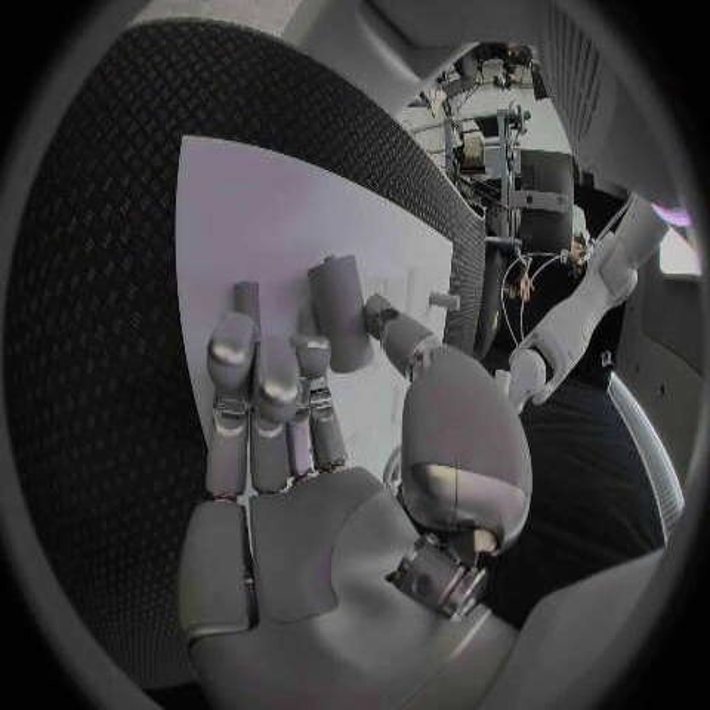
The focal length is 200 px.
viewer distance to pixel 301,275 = 14 cm
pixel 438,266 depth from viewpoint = 29 cm
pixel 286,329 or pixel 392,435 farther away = pixel 392,435
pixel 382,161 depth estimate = 17 cm
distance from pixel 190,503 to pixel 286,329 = 13 cm
